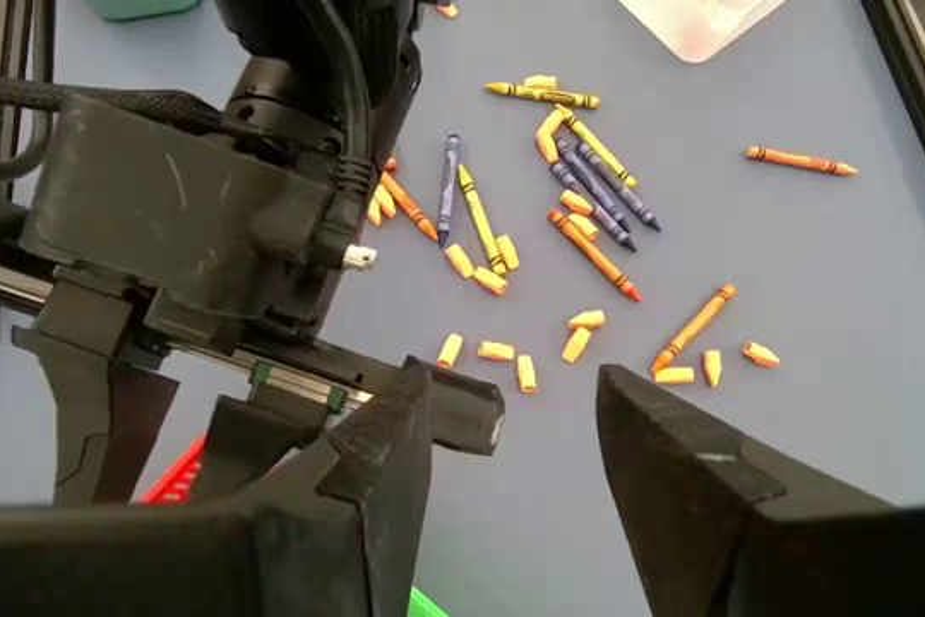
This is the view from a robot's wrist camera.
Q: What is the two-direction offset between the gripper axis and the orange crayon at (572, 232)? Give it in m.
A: right by 0.070 m, down by 0.038 m
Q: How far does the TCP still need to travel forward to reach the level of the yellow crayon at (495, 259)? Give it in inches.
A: about 11.4 in
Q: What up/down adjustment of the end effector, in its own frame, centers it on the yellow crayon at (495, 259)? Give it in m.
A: down by 0.054 m
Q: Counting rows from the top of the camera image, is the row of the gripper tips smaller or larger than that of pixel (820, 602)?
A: smaller
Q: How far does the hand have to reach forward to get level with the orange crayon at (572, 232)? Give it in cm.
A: about 30.7 cm
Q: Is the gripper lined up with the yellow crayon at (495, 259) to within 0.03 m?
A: no
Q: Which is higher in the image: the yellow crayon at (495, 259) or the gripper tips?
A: the yellow crayon at (495, 259)
